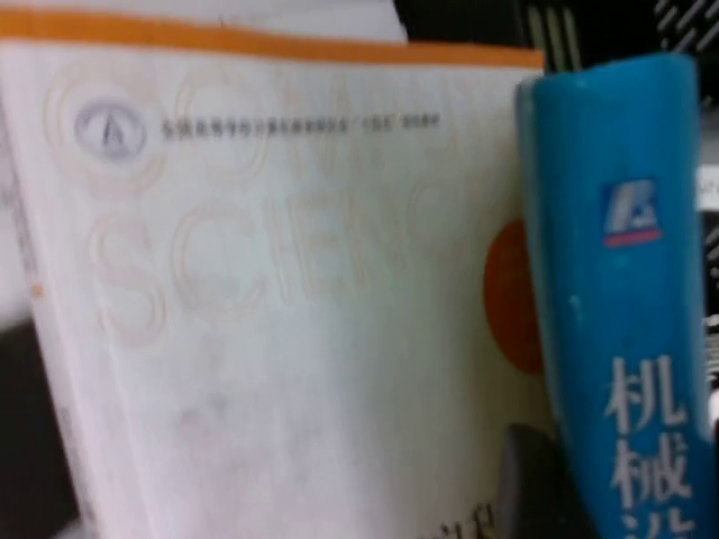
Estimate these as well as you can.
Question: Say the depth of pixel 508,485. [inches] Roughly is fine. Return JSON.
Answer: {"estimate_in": 4}

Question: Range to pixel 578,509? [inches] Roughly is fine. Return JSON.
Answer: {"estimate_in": 3}

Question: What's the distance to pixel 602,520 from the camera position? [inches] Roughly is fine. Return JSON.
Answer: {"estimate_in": 3}

